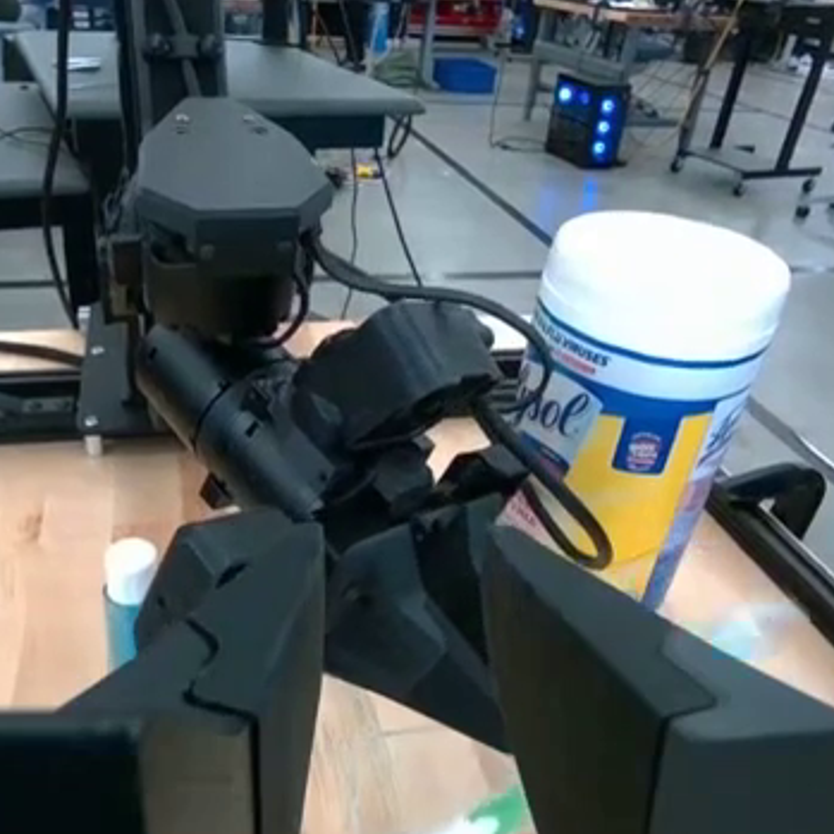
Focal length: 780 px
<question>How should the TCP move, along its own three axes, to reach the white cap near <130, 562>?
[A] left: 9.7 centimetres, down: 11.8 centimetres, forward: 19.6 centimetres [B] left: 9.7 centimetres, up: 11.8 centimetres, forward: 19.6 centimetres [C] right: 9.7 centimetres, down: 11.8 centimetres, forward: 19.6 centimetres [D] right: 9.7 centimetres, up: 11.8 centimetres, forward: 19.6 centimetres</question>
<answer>[A] left: 9.7 centimetres, down: 11.8 centimetres, forward: 19.6 centimetres</answer>
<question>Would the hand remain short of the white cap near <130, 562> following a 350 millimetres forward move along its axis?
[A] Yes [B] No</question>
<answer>[B] No</answer>
